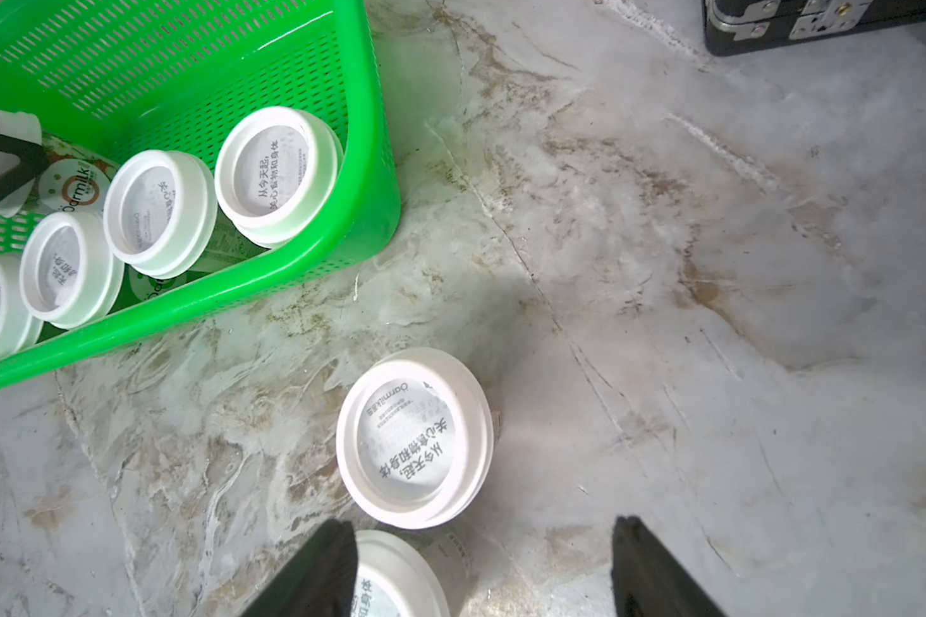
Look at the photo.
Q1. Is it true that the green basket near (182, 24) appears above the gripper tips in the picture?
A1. yes

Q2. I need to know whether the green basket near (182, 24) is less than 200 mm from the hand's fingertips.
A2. no

